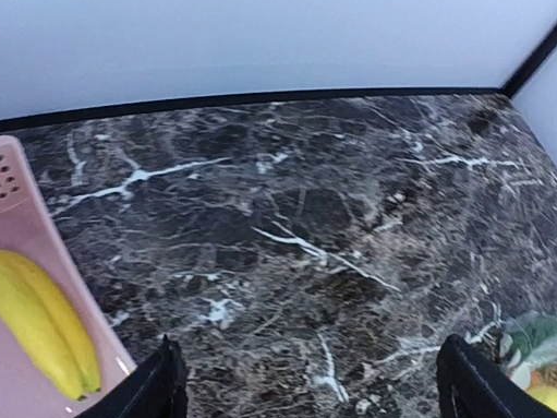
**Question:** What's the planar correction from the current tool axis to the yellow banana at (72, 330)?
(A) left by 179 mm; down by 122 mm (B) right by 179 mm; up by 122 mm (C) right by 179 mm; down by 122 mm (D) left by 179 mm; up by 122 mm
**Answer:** (A)

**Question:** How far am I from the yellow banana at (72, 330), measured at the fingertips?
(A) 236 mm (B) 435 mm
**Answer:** (A)

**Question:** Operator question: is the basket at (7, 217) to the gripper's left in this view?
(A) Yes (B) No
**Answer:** (A)

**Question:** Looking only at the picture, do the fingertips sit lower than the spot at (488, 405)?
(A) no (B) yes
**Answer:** (A)

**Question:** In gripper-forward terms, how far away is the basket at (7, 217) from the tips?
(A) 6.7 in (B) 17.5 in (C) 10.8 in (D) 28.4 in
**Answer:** (A)

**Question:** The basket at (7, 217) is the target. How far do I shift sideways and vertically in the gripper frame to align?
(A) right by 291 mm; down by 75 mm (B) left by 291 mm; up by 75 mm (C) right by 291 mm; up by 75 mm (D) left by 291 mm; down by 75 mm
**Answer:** (D)

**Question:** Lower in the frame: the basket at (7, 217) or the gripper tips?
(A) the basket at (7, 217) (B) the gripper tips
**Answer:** (B)

